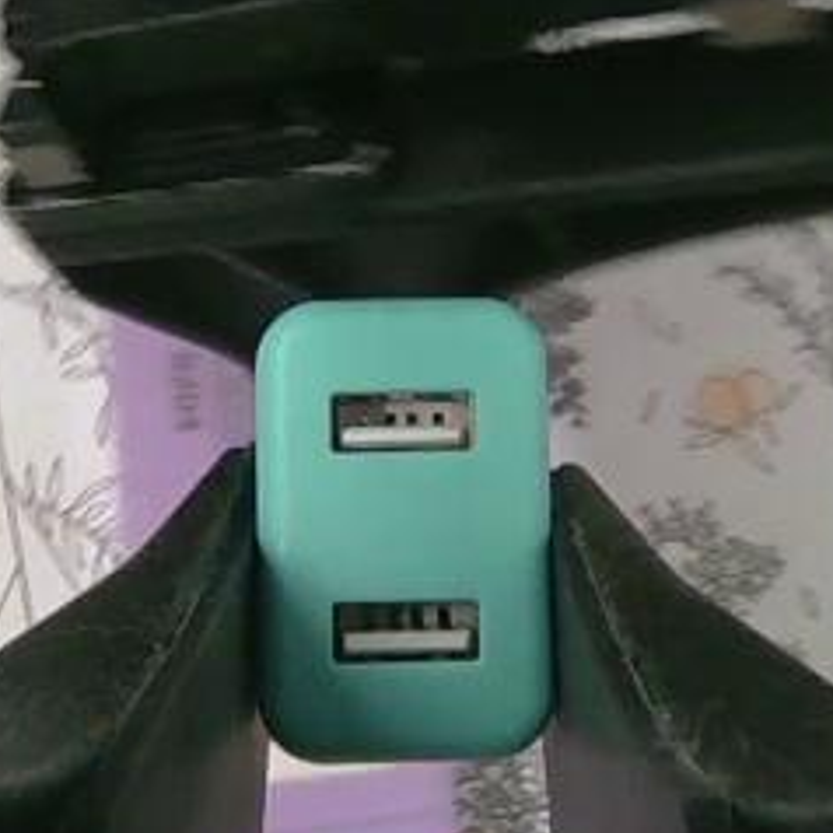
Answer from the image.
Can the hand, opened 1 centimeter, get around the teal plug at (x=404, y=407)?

Nope.

